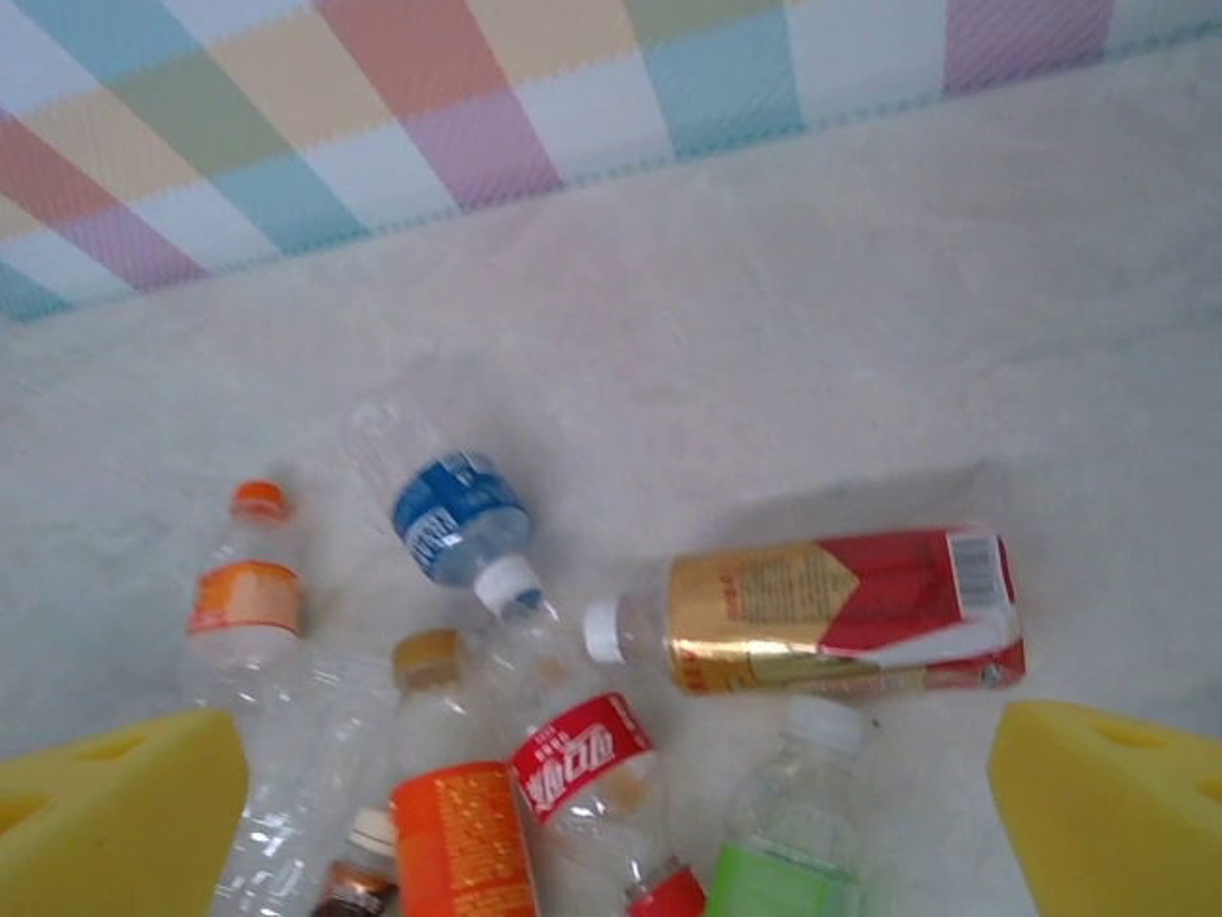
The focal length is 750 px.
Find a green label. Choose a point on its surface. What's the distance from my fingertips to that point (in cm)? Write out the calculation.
Where the fingertips would meet: pixel (614, 744), depth ≈ 9.3 cm
Green label: pixel (757, 883), depth ≈ 27.6 cm
Forward = object depth - fingertip depth = 27.6 - 9.3 = 18.3 cm
Right of the fingertips ≈ 5.6 cm
Down from the fingertips ≈ 12.2 cm
Total distance = sqrt(forward^2 + right^2 + down^2) = sqrt(18.3^2 + 5.6^2 + 12.2^2) = 22.7 cm
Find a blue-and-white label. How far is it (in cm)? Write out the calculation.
Position in the image: (461, 488)
Opposite edges: (401, 540), (500, 474)
Span in pixels = sqrt((500 - 401)^2 + (540 - 474)^2) = 119 px
Physical span ≈ 6.3 cm
Distance from the camera = focal length * physical span / span in pixels = 750 * 6.3 / 119 = 39.7 cm
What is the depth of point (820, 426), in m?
0.402
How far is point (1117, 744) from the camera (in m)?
0.077
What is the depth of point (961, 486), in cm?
36.4
